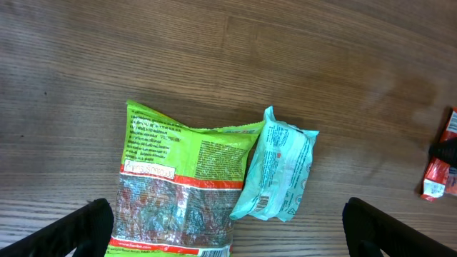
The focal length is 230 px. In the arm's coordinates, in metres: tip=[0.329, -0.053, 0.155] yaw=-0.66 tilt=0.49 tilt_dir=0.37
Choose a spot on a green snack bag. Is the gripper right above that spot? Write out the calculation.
Green snack bag: at (183, 164)
Where the gripper would land: (190, 158)
Offset right in the picture ≈ -0.007 m
Offset up in the picture ≈ -0.007 m
Picture right, in the arm's axes = (cos(yaw), sin(yaw)) = (cos(-0.66), sin(-0.66)) = (0.790, -0.613)
Picture up, in the arm's axes = (-sin(yaw), cos(yaw)) = (0.613, 0.790)
Move = offset right · picture right + offset up · picture up = -0.007 · (0.790, -0.613) + (-0.007) · (0.613, 0.790) = (-0.010, -0.001) m
Target = tip + move = (0.329, -0.053) + (-0.010, -0.001) = (0.319, -0.054) m
Length of the move = √((-0.010)² + (-0.001)²) = 0.010 m
Lined up (within 0.02 m)? 0.010 < 0.02, so yes
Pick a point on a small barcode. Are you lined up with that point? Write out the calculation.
Small barcode: at (264, 199)
Where the gripper would land: (190, 158)
Offset right in the picture ≈ 0.076 m
Offset up in the picture ≈ -0.046 m
Picture right, in the arm's axes = (cos(yaw), sin(yaw)) = (cos(-0.66), sin(-0.66)) = (0.790, -0.613)
Picture up, in the arm's axes = (-sin(yaw), cos(yaw)) = (0.613, 0.790)
Move = offset right · picture right + offset up · picture up = 0.076 · (0.790, -0.613) + (-0.046) · (0.613, 0.790) = (0.032, -0.083) m
Target = tip + move = (0.329, -0.053) + (0.032, -0.083) = (0.361, -0.136) m
Length of the move = √(0.032² + (-0.083)²) = 0.089 m
Lined up (within 0.02 m)? 0.089 ≥ 0.02, so no
